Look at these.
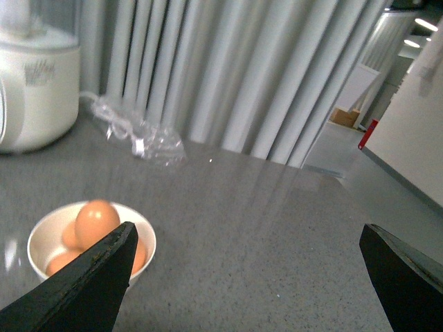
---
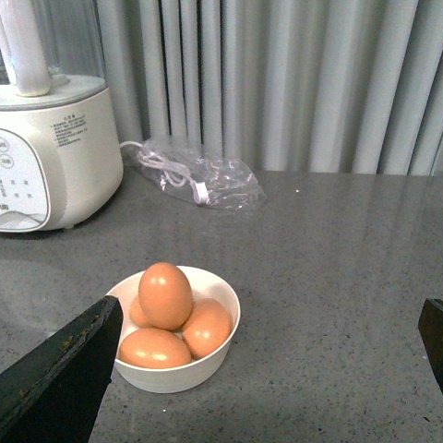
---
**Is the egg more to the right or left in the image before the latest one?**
left

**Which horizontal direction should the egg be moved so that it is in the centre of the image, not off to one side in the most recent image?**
right

